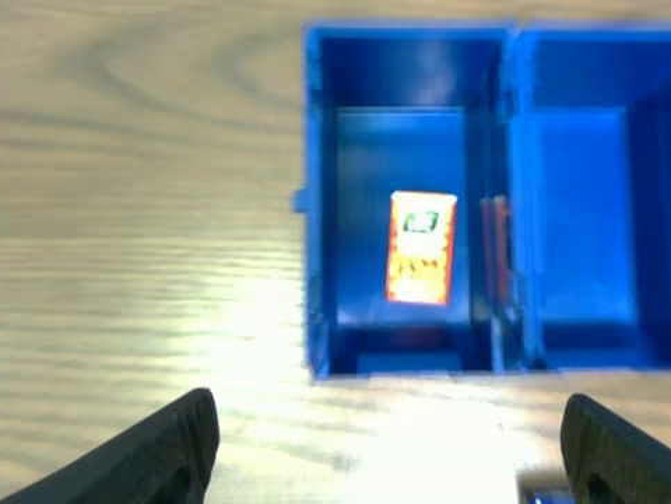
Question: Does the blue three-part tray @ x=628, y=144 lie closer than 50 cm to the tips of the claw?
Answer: Yes.

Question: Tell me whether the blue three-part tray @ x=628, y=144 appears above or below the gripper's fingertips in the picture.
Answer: Above.

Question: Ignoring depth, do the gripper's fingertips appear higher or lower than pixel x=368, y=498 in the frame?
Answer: Higher.

